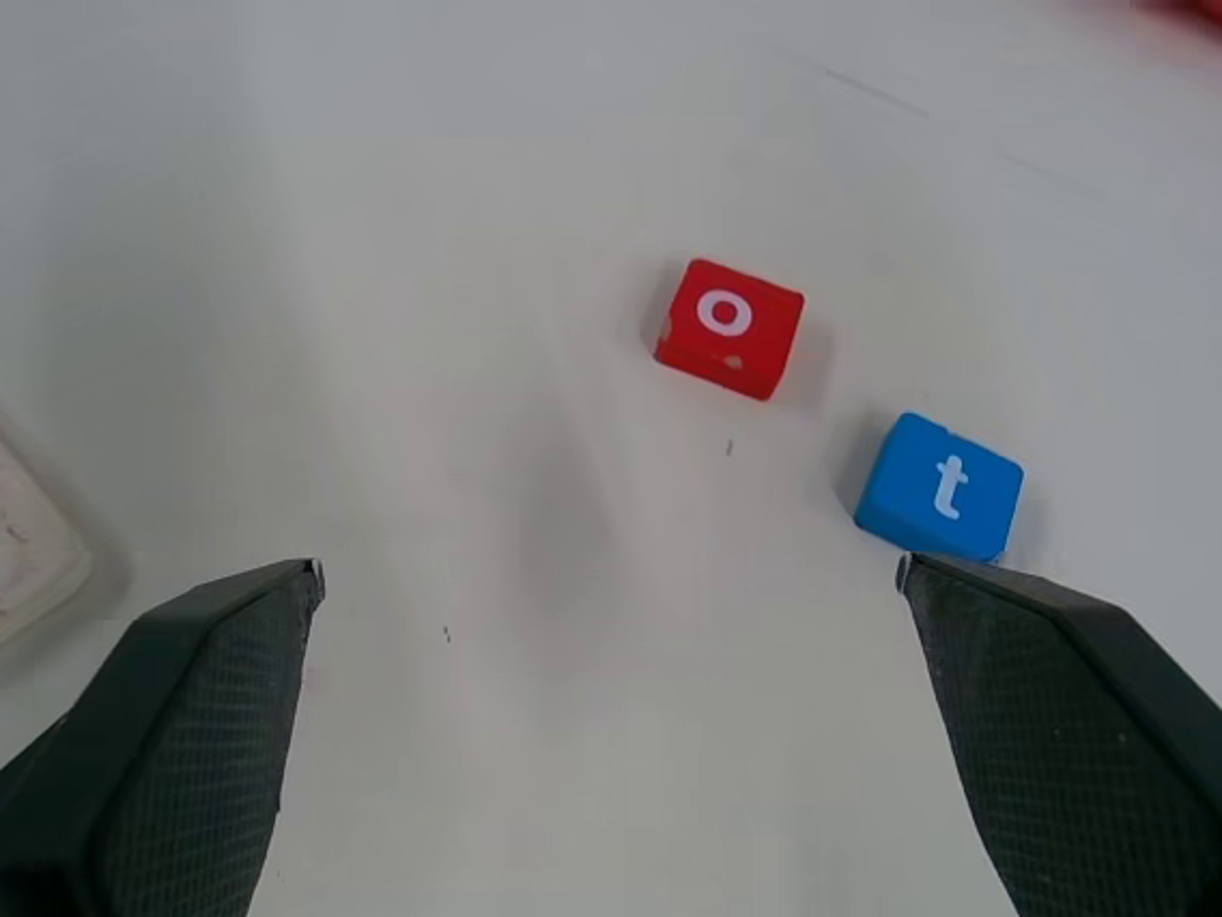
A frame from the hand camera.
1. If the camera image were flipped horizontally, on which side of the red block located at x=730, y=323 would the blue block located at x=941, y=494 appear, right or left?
Left
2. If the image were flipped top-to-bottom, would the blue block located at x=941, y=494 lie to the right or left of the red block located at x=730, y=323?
Right
